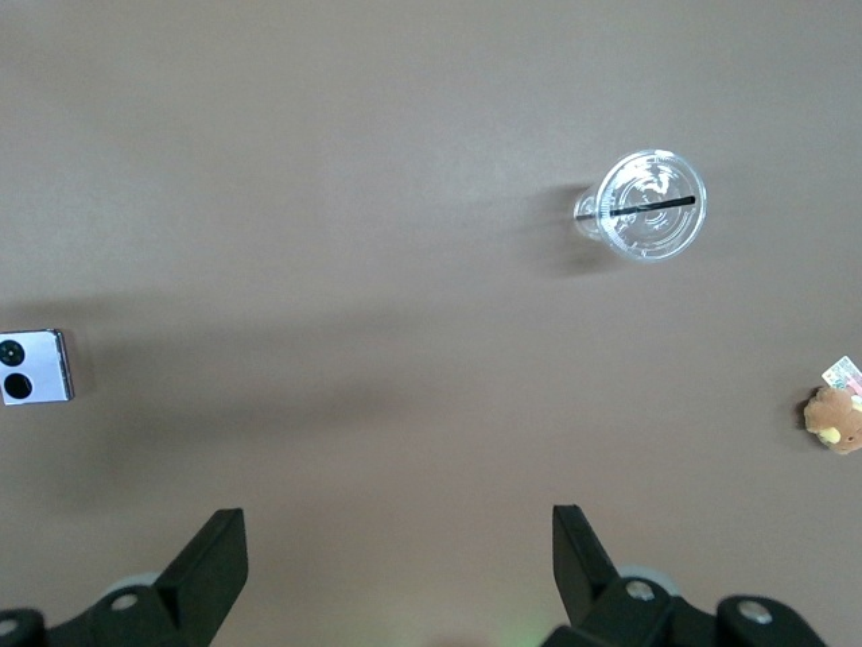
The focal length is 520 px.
left or right from the gripper to the cup at 644,209:
Right.
up/down move to align with the cup at 644,209 (tool frame):
Up 5.0 inches.
approach-axis distance from the jaw tips to the cup at 644,209:
12.3 inches.
